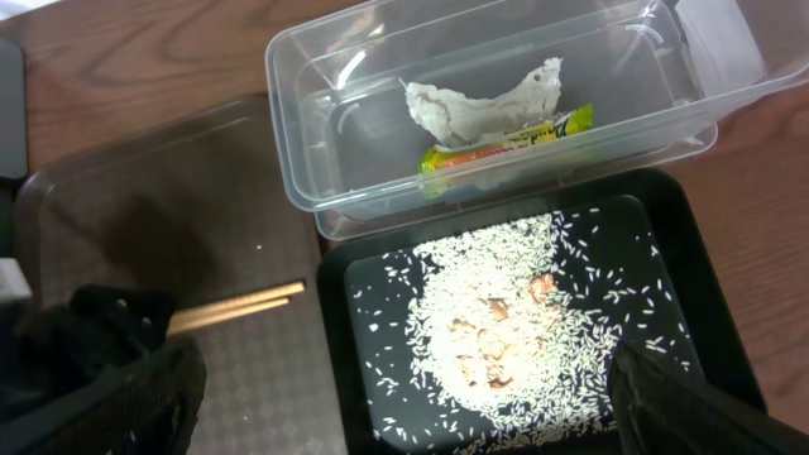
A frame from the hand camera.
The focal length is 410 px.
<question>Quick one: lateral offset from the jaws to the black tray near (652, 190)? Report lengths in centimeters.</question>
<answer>From here, 18.7 centimeters right.</answer>
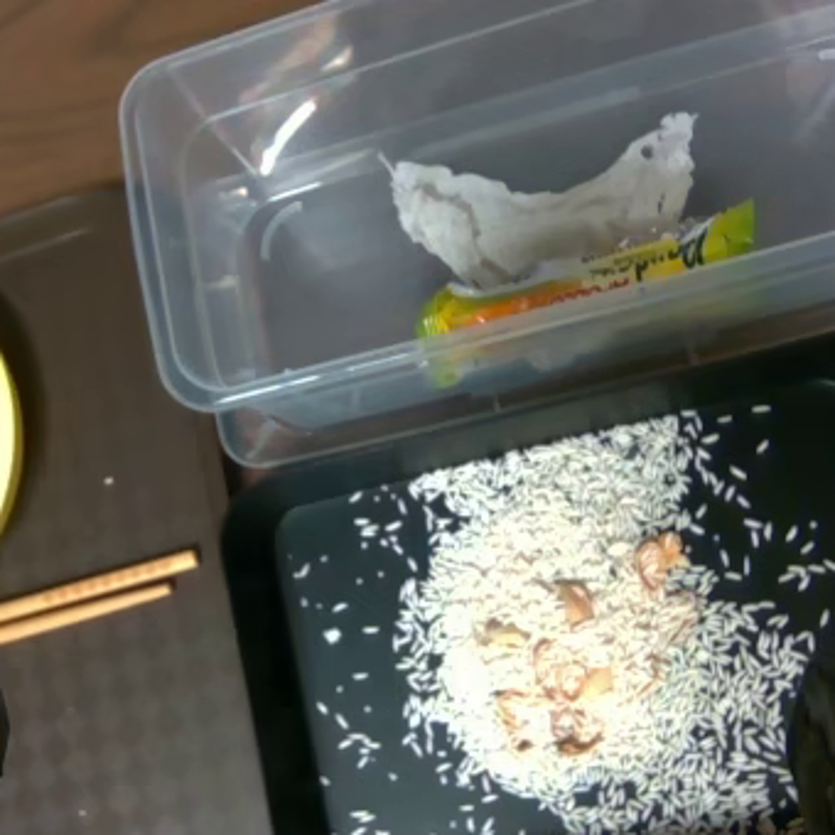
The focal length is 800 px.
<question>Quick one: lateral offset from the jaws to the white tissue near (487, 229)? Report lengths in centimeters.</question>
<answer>From here, 4.0 centimeters right.</answer>
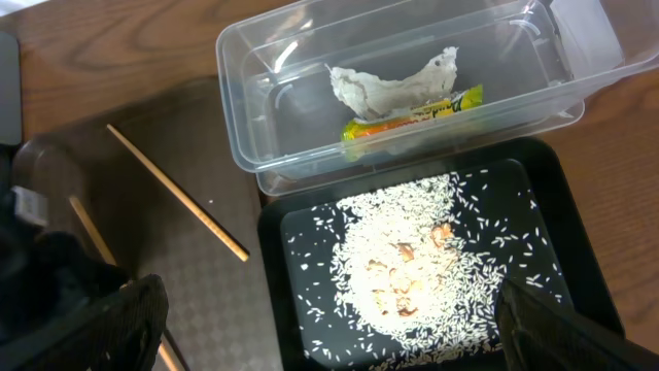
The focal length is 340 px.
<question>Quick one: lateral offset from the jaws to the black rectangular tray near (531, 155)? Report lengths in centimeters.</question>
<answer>From here, 18.7 centimeters right.</answer>
